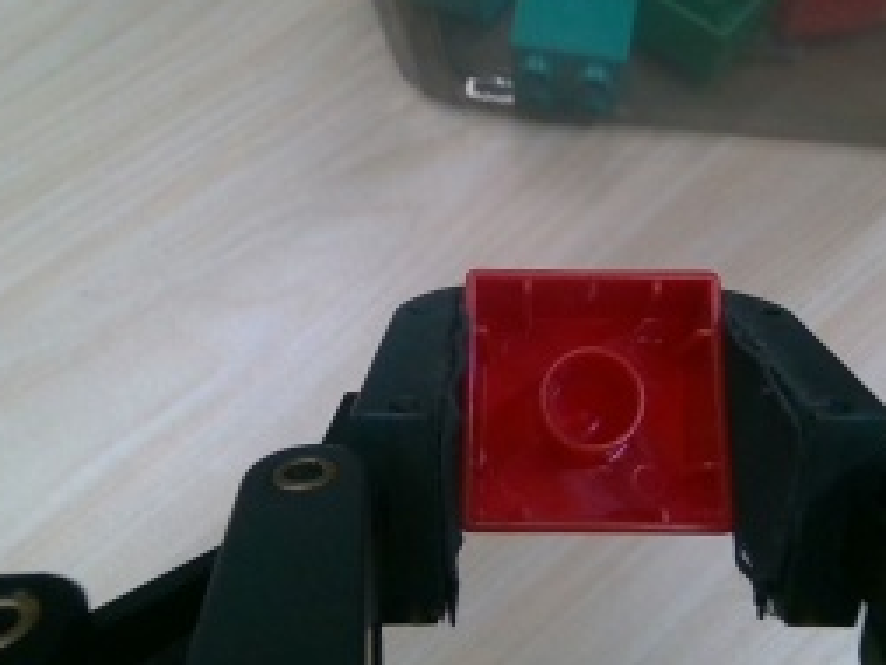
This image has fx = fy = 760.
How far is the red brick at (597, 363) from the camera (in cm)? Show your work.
Physical span ≈ 3.6 cm
Opposite edges: (597, 271), (597, 530)
Span in the image = 530 - 271 = 259 px
Depth = focal length × physical span / span in the image = 760 × 3.6 / 259 = 10.6 cm
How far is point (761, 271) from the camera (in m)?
0.209
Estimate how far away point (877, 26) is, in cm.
18.0
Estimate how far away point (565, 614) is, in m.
0.175
